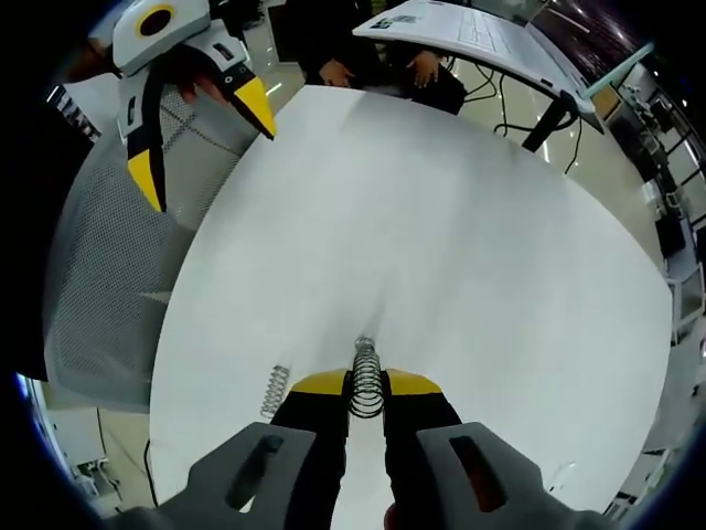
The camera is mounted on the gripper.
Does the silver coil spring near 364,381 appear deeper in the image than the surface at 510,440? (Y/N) N
